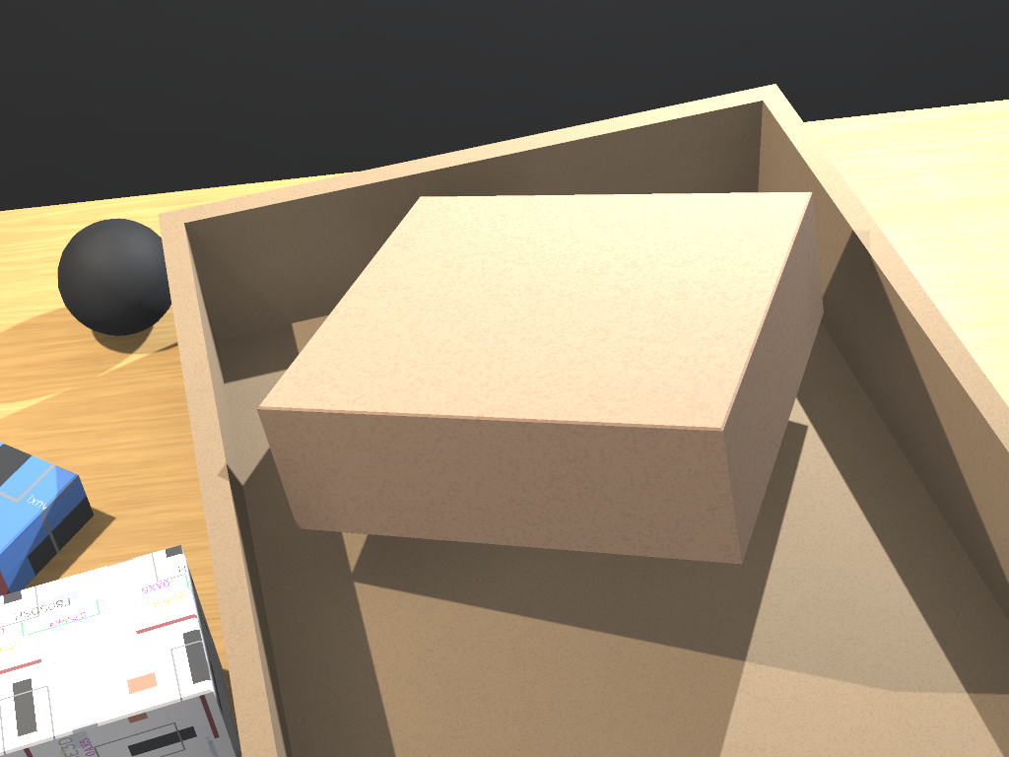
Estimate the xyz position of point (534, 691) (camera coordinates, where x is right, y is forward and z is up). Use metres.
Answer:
(0.011, 0.590, -0.119)

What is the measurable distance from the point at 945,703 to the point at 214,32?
2.280 feet

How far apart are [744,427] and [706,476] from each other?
0.027 meters

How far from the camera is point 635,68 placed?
109.7 centimetres

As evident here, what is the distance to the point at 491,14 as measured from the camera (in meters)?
1.058

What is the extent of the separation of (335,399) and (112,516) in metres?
0.153

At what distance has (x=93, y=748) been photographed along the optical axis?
51.2 centimetres

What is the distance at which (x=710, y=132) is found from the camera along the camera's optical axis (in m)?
0.742

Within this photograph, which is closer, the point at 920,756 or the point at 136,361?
the point at 920,756

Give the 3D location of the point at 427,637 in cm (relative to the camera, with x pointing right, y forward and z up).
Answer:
(-3.1, 61.2, -10.2)

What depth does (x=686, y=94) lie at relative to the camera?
1.116 metres

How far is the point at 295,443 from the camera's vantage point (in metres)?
0.591

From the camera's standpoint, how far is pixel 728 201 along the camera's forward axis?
25.60 inches

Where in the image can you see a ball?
(114, 277)

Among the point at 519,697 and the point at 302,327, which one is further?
the point at 302,327

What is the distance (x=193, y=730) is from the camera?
0.522m

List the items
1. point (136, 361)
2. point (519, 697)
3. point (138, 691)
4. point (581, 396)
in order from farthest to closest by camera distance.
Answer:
point (136, 361)
point (519, 697)
point (581, 396)
point (138, 691)

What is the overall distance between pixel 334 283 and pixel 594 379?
0.737ft
